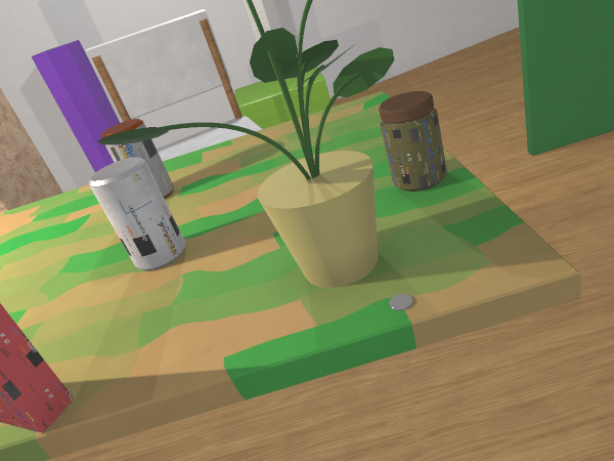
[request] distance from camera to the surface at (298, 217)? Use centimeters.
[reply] 40.4 cm.
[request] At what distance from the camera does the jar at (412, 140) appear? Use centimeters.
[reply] 52.8 cm.
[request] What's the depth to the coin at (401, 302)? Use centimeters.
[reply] 40.7 cm.
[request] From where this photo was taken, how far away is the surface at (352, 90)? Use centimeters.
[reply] 44.8 cm.
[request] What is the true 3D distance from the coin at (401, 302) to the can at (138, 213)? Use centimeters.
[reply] 31.3 cm.
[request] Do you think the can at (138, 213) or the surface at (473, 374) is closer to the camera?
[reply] The can at (138, 213).
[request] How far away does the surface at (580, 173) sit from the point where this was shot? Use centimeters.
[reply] 171.7 cm.
